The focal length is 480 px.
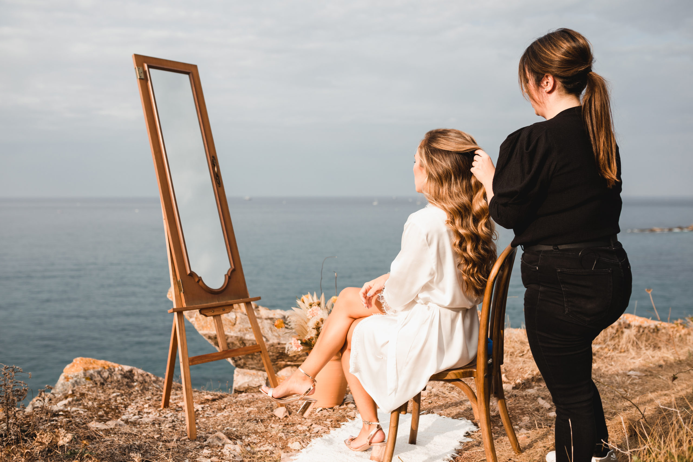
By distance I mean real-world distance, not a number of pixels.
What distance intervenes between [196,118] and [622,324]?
455cm

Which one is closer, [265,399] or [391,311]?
[391,311]

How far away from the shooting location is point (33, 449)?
240 cm

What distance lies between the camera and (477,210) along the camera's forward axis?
7.45 feet

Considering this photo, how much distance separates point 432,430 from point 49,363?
12.0 metres

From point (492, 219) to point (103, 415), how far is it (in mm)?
2897

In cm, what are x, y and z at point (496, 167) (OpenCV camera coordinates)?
(60, -25, 193)

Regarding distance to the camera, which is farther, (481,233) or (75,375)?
(75,375)

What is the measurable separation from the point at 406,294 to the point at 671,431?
1270 millimetres

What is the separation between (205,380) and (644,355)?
8667mm

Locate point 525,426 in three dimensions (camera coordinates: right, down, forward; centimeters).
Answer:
(115, 126, 308)

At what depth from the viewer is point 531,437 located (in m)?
2.84

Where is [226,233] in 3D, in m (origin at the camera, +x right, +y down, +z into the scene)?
(-0.91, 0.02, 3.62)

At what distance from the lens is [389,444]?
229cm

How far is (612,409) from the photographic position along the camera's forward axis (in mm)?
3221

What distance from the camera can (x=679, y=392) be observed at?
3.47m

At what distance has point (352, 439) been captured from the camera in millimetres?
2771

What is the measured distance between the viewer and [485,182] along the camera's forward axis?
81.7 inches

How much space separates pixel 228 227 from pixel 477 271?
6.77 feet

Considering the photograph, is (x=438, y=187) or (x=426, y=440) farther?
(x=426, y=440)

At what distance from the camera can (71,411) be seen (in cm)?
322

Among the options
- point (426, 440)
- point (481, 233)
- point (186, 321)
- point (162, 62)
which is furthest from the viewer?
point (186, 321)

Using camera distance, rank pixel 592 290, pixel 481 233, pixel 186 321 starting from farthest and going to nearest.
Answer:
pixel 186 321, pixel 481 233, pixel 592 290
